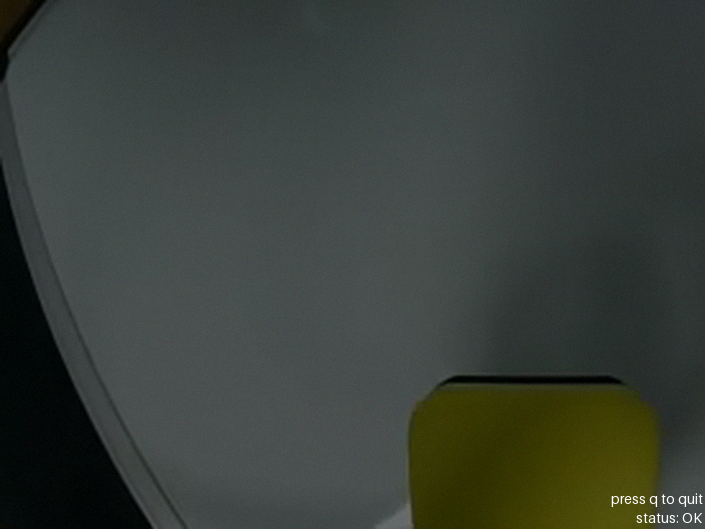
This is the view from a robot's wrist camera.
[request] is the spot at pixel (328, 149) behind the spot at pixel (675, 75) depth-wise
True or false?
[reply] True.
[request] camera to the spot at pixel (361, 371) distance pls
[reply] Approximately 174 mm.
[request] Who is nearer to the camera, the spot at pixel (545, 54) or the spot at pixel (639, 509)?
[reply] The spot at pixel (639, 509).
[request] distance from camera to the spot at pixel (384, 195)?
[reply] Approximately 178 mm.
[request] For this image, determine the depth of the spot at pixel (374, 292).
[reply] Approximately 175 mm.
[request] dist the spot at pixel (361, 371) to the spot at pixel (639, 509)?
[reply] Approximately 110 mm.
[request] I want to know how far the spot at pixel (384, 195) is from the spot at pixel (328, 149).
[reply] Approximately 28 mm.
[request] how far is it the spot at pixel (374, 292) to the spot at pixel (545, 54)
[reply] Approximately 97 mm.
